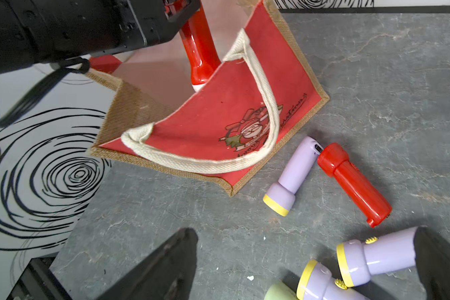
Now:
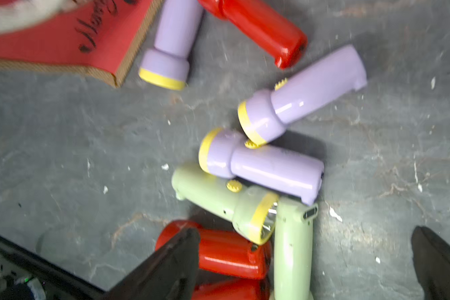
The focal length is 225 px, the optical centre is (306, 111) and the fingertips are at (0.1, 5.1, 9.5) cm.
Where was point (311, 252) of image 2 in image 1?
out of view
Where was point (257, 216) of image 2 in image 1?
out of view
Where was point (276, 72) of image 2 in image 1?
[361, 224]
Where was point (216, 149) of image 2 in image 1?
[314, 281]
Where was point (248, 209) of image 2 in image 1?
out of view
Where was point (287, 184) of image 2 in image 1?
out of view
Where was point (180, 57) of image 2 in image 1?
[292, 193]
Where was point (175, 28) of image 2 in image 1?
[296, 174]
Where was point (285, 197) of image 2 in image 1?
out of view
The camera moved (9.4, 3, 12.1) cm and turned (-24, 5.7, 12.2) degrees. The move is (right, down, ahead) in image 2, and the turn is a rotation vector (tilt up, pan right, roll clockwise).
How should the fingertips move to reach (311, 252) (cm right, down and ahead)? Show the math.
Same point in image 1: out of view, so can't triangulate
Estimated depth ≈ 21.7 cm
Right of the camera ≈ 0.5 cm
Down from the camera ≈ 12.7 cm
Offset = (right, down, depth) − fingertips = (0.5, 12.7, 21.7) − (0.1, 5.1, 9.5) = (0.4, 7.6, 12.2) cm
Between the fingers? no
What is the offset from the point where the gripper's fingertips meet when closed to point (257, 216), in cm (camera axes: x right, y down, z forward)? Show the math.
Same point in image 1: out of view, so can't triangulate
Estimated depth ≈ 20.7 cm
Right of the camera ≈ -4.5 cm
Down from the camera ≈ 9.1 cm
Offset = (right, down, depth) − fingertips = (-4.5, 9.1, 20.7) − (0.1, 5.1, 9.5) = (-4.6, 4.0, 11.2) cm
Between the fingers? no
